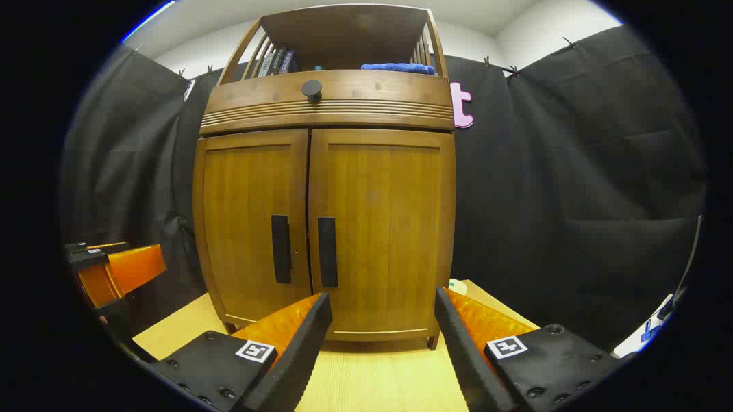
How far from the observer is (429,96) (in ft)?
1.318

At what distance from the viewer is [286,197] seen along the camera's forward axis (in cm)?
40.4

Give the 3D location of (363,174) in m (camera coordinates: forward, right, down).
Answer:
(0.405, -0.006, -0.067)

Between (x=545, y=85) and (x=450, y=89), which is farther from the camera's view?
(x=545, y=85)

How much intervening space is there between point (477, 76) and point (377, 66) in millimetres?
975

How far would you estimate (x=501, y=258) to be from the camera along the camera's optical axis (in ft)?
3.364

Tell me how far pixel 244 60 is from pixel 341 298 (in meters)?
1.583

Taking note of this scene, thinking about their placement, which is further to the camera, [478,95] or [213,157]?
[478,95]

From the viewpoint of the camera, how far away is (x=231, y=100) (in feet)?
1.267

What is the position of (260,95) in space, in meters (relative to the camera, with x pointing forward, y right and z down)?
(0.391, -0.242, -0.277)

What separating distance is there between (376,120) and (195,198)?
0.444 meters

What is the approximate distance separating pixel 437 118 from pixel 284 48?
2.167 ft

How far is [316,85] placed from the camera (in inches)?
13.89

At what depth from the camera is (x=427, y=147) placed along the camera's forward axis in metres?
0.401

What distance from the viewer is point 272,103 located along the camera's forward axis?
39.3cm

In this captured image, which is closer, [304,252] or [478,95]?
[304,252]

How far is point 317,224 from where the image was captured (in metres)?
0.408

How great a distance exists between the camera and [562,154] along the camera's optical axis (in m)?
0.725

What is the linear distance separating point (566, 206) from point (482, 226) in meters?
0.476

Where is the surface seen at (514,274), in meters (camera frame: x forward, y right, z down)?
(1.007, 0.849, 0.465)

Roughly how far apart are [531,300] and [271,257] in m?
1.255
